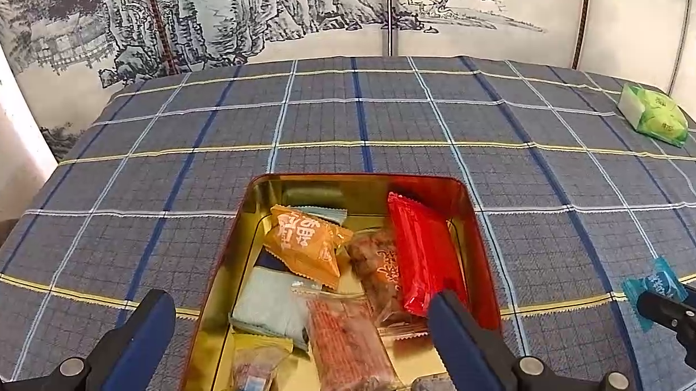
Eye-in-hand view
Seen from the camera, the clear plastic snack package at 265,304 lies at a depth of nine inches.
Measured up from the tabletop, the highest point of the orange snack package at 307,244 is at two inches.
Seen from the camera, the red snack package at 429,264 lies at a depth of nine inches.
